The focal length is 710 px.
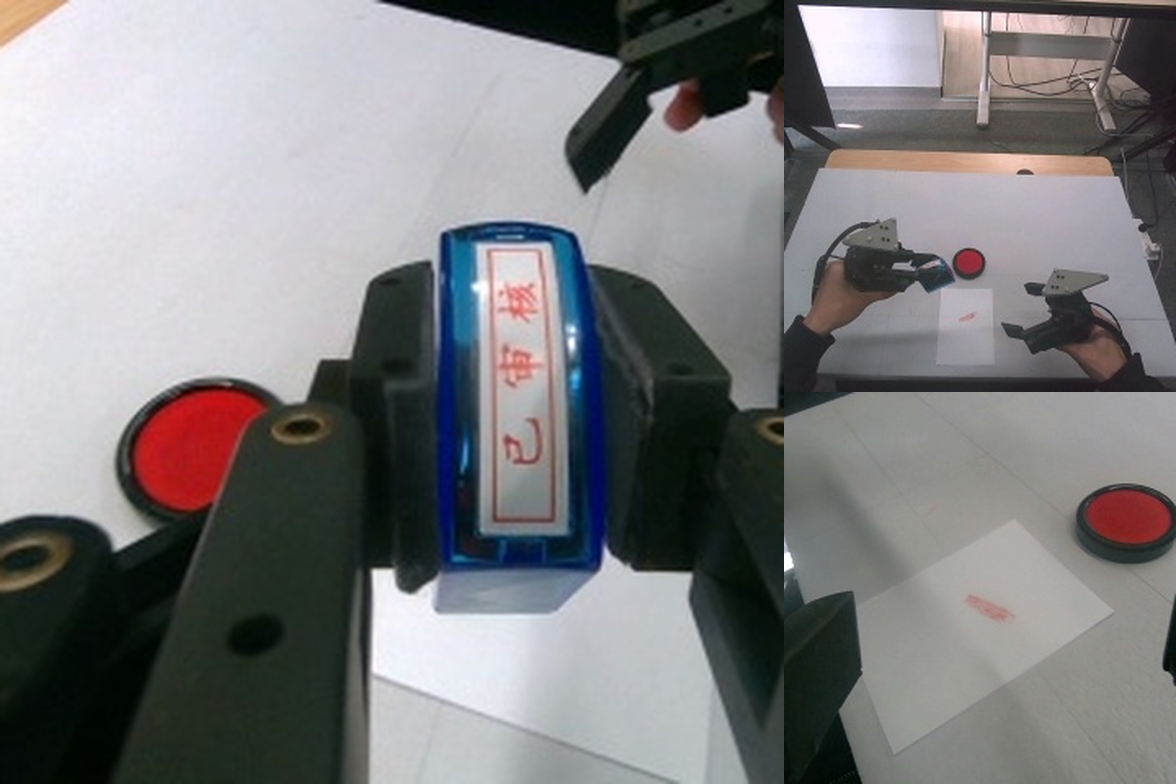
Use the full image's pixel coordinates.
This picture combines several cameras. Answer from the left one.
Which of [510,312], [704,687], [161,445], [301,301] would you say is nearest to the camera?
[510,312]

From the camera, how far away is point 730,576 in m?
0.077

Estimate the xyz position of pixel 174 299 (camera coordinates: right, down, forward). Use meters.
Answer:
(-0.102, -0.044, 0.346)

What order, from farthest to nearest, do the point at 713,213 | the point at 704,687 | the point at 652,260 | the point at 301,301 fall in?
the point at 713,213 > the point at 652,260 > the point at 301,301 > the point at 704,687

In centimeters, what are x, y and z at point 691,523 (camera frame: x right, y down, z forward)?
(3.7, 1.6, 8.5)

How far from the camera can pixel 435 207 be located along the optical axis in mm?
392

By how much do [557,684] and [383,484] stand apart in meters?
0.188

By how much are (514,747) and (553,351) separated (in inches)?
7.41

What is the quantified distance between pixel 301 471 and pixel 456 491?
0.024m

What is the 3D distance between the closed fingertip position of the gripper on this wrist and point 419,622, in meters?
0.172

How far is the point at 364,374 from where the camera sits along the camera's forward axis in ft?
0.280

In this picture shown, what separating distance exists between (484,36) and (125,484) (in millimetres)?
407

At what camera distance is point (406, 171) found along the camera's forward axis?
16.16 inches

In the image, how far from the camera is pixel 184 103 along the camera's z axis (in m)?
0.442

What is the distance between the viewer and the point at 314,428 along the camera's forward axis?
0.083m

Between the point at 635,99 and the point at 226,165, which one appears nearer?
the point at 635,99

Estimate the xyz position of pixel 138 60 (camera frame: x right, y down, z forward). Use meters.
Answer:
(-0.160, -0.212, 0.468)

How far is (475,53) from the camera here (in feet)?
1.610

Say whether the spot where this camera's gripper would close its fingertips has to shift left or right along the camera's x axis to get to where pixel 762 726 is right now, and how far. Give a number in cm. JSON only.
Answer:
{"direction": "right", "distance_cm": 2.2}

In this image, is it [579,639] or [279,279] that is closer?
[579,639]

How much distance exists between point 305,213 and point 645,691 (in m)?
0.281

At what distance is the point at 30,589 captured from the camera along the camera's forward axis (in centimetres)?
6.1

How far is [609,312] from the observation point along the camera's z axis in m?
0.097

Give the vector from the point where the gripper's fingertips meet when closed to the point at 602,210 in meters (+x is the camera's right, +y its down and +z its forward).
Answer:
(0.106, -0.099, 0.289)

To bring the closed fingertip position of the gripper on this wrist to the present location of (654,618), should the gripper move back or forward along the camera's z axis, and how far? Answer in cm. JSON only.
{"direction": "forward", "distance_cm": 14.9}

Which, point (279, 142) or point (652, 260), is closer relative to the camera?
point (652, 260)
